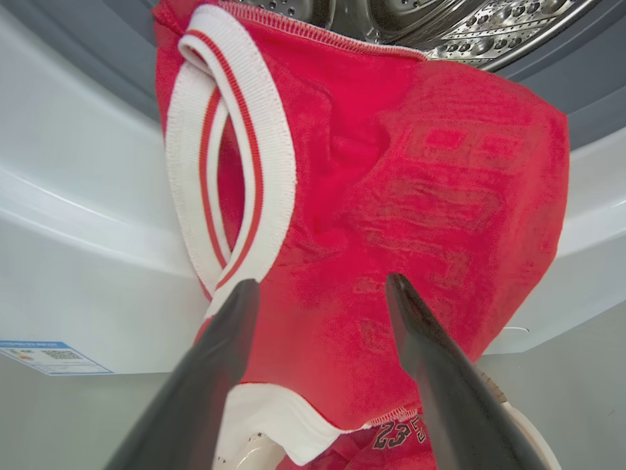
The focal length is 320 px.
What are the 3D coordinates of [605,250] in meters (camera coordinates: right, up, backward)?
(0.198, -0.011, -0.199)

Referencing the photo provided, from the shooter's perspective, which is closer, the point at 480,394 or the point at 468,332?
the point at 480,394

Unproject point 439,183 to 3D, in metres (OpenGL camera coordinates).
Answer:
(0.058, 0.023, -0.141)

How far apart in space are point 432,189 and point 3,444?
456 mm

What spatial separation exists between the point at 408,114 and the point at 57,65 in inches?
5.22

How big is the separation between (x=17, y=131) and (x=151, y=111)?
1.84 inches

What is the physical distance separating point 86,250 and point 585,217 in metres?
0.277

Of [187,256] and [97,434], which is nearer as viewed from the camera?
[187,256]

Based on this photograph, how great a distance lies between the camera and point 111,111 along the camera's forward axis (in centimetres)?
11.1

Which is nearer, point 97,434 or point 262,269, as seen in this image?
point 262,269

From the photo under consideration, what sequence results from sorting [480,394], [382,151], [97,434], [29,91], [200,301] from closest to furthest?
[480,394]
[29,91]
[382,151]
[200,301]
[97,434]

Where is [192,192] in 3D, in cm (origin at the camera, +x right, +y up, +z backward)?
(-5.3, 1.9, -14.4)

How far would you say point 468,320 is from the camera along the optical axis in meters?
0.165

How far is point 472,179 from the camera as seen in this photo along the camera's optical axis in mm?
139

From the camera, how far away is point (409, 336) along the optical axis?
79 mm

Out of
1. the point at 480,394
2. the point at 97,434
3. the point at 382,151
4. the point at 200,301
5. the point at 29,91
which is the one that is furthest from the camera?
the point at 97,434

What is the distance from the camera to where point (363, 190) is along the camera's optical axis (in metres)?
0.142

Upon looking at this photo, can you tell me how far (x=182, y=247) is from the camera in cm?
17.2

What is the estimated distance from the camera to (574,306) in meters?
0.298

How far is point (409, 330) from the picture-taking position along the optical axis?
0.079m

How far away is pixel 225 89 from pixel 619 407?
0.568 metres

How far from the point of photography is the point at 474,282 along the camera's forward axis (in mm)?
157
